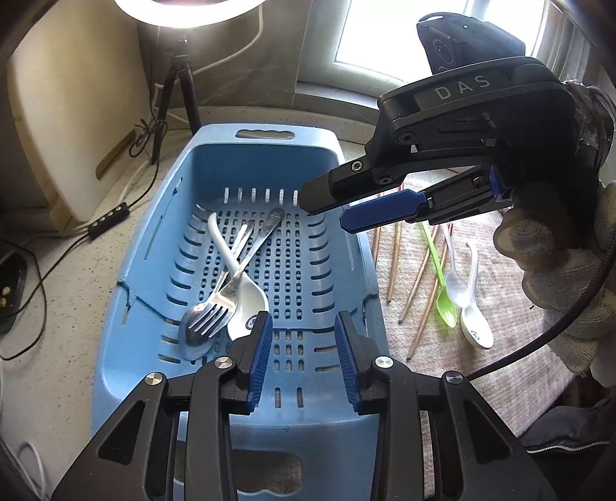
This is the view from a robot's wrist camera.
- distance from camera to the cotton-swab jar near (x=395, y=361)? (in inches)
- This photo doesn't show any cotton-swab jar.
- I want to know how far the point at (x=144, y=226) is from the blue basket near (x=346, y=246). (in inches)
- Close to 6.5 inches.
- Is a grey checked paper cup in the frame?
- No
